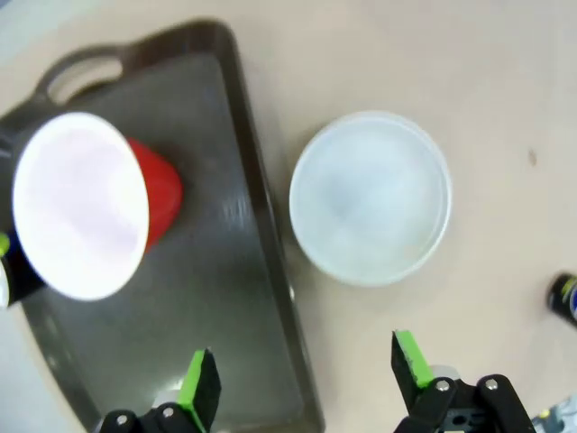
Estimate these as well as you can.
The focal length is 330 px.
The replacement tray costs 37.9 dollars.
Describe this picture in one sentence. A gripper with green-tipped black fingers is above a pale surface holding a dark tray, a red cup with a white inside and a round white dish.
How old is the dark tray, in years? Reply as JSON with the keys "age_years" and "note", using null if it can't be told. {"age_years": null, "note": "The tray's age can't be told from the photo."}
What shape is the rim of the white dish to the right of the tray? Round, like a circle
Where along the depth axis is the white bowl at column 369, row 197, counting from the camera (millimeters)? About 254 mm from the camera.
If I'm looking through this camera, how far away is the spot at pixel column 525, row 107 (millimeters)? Depth: 249 mm.
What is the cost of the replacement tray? The replacement tray costs 37.9 dollars.
